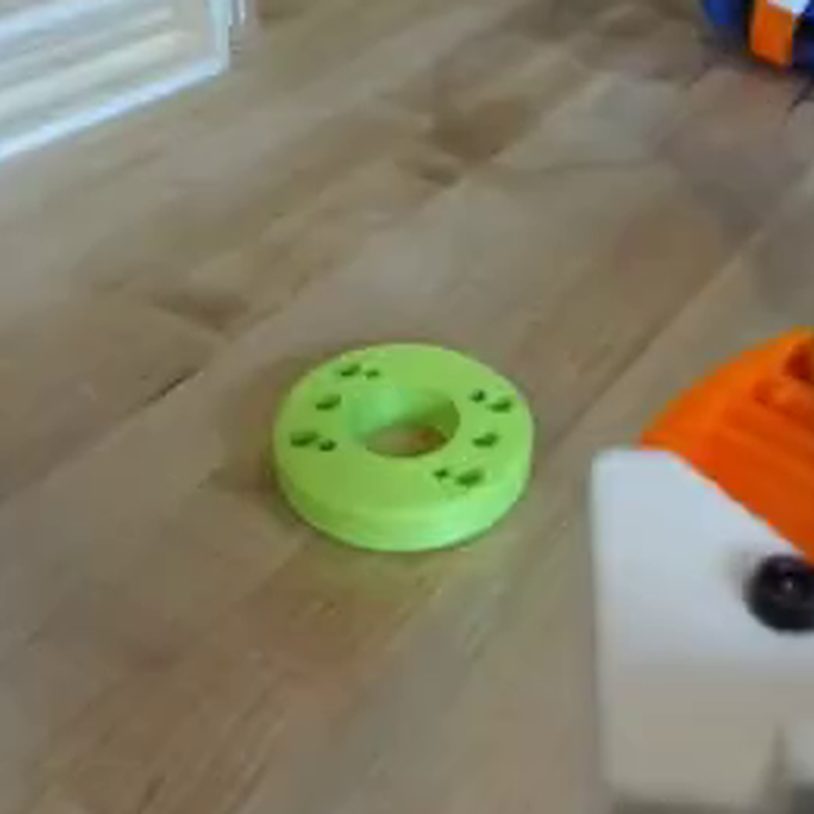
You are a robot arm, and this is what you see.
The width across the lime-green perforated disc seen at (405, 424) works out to 8.7 centimetres.
